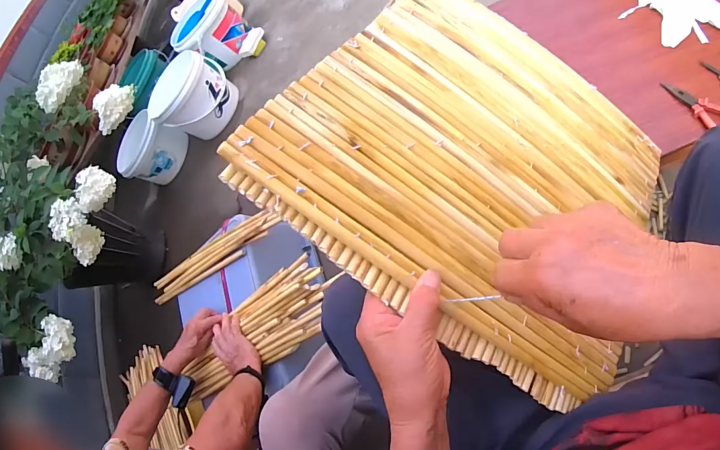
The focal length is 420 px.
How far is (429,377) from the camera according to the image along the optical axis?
0.27 meters

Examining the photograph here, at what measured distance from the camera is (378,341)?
0.29 metres

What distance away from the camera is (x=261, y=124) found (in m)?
0.31

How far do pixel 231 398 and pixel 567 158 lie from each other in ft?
1.82

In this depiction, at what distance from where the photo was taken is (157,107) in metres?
1.28

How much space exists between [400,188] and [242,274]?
0.66 metres

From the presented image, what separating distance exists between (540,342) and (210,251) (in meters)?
0.80

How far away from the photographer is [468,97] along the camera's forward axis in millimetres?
402

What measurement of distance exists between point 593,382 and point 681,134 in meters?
0.41

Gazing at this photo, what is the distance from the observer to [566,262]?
0.19 m

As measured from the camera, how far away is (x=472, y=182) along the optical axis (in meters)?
0.36

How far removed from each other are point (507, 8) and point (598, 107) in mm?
367

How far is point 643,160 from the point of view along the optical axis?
1.494ft

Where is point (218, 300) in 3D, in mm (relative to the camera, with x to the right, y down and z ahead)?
(-336, 161, 918)

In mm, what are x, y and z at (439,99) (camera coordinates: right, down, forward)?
(72, -123, 385)

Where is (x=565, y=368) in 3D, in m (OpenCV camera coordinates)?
(0.185, 0.131, 0.328)

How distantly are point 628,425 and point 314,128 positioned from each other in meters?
0.36

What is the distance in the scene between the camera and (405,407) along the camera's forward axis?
0.27m
